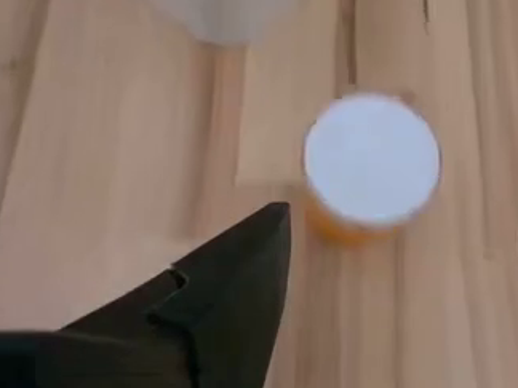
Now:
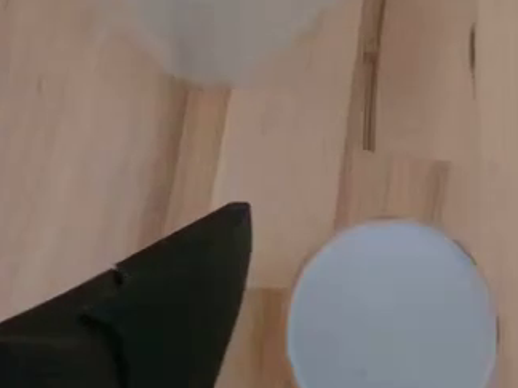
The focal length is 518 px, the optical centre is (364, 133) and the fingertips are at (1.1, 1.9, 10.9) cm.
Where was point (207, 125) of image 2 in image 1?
[231, 74]
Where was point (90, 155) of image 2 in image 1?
[149, 103]
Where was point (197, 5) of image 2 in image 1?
out of view
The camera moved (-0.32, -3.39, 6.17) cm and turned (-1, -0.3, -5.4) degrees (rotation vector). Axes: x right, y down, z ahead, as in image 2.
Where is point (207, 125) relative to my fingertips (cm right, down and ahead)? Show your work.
Match in image 1: (231, 74)
Lens distortion: small
Without the rotation = (231, 74) rotated by (1, 0.3, 5.4) degrees = (240, 53)
Disparity in y = 53 - 125 = -72 px
Pixels from centre = 53 - 133 = -80 px
Depth = (focal length × move down - pixels from centre × move ahead) / disparity = (518 × (-3.39) - (-80) × 6.17) / (-72) = (-1756.02 - (-493.6)) / (-72) = -1262.42 / (-72) = 17.5 cm
Right of the camera = (x - centre x) × depth / focal length = (207 - 364) × 17.5 / 518 = -5.3 cm
Down from the camera = (y - centre y) × depth / focal length = (125 - 133) × 17.5 / 518 = -0.3 cm
From the fingertips = (right, down, depth) - fingertips = (-5.3, -0.3, 17.5) - (1.1, 1.9, 10.9) = (-6.4, -2.2, 6.6) cm
Between the fingers? no
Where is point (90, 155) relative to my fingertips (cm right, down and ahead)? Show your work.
Match in image 1: (149, 103)
Lens distortion: small
Without the rotation = (149, 103) rotated by (1, 0.3, 5.4) degrees = (156, 74)
Disparity in y = 74 - 155 = -81 px
Pixels from centre = 74 - 133 = -59 px
Depth = (focal length × move down - pixels from centre × move ahead) / disparity = (518 × (-3.39) - (-59) × 6.17) / (-81) = (-1756.02 - (-364.03)) / (-81) = -1391.99 / (-81) = 17.2 cm
Right of the camera = (x - centre x) × depth / focal length = (90 - 364) × 17.2 / 518 = -9.1 cm
Down from the camera = (y - centre y) × depth / focal length = (155 - 133) × 17.2 / 518 = 0.7 cm
From the fingertips = (right, down, depth) - fingertips = (-9.1, 0.7, 17.2) - (1.1, 1.9, 10.9) = (-10.2, -1.2, 6.3) cm
Between the fingers? no
